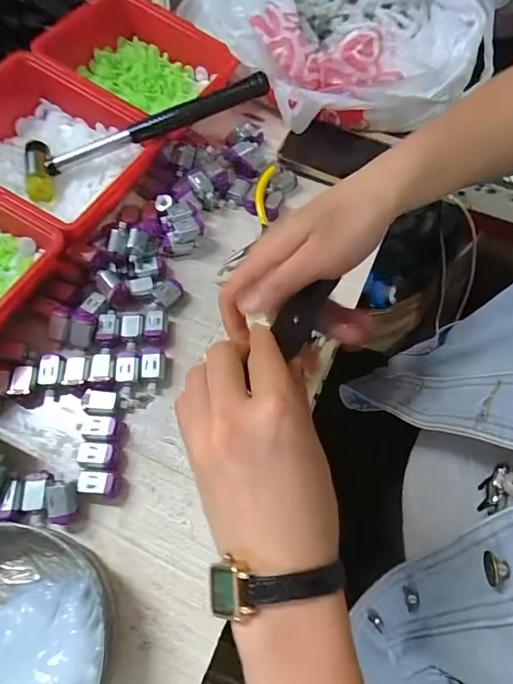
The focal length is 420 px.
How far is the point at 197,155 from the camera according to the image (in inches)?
16.79

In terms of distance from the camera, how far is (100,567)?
281 mm

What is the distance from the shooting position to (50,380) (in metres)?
0.33

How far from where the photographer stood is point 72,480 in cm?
30.0

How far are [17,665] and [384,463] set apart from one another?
1.385ft

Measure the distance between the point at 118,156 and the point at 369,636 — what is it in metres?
0.50

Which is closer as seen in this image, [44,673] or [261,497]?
[261,497]

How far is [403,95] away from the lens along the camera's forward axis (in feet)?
1.43

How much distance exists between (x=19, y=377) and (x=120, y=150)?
22.6 cm

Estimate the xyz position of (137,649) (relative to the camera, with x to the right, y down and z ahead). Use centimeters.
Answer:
(-7.5, 19.5, 26.4)

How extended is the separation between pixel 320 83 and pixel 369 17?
172 mm

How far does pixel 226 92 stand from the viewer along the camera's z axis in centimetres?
37.1

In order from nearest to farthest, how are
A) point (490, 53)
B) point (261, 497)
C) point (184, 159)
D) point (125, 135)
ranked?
point (261, 497) < point (125, 135) < point (184, 159) < point (490, 53)

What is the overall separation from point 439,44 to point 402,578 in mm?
500

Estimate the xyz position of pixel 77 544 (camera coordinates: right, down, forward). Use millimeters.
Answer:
(-123, 139, 285)

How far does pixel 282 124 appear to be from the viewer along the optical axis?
19.36 inches

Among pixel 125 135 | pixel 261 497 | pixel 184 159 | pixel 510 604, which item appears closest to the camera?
pixel 261 497

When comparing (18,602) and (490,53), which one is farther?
(490,53)

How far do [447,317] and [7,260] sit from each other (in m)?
1.03

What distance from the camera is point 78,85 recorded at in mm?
402

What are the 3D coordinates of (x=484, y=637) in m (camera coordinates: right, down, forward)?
(0.122, 0.158, 0.223)

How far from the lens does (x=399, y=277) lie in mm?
829
